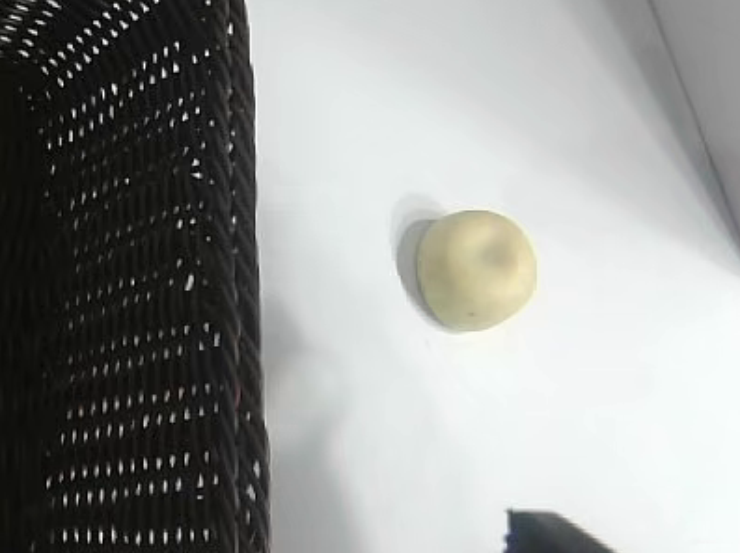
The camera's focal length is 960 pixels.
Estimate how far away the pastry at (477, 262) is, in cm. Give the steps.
Real size: about 7.8 cm
Edges: (477, 211), (477, 330)
Apparent size = 330 - 211 = 119 px
Depth = focal length * real size / apparent size = 960 * 7.8 / 119 = 62.9 cm
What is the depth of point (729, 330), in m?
0.823
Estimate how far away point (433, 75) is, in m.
0.690
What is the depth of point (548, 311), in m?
0.686
